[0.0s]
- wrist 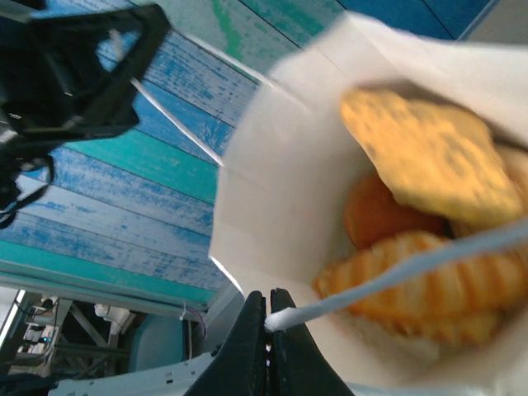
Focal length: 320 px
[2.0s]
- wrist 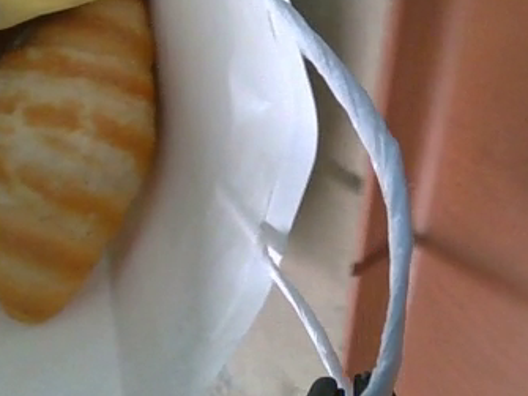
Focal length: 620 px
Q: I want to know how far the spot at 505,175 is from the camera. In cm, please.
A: 11.1 cm
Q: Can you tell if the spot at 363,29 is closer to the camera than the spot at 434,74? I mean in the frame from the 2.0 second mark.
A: no
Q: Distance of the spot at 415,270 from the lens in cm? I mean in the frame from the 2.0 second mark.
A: 14.1 cm
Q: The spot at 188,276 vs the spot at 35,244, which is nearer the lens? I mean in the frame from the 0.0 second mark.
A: the spot at 35,244
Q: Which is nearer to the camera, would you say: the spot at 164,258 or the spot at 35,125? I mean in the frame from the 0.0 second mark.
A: the spot at 35,125
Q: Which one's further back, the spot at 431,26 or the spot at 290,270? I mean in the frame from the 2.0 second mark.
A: the spot at 290,270
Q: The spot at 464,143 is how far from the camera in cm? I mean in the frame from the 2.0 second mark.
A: 11.9 cm
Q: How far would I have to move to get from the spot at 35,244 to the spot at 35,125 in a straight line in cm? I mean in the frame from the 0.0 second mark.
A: 53.9 cm
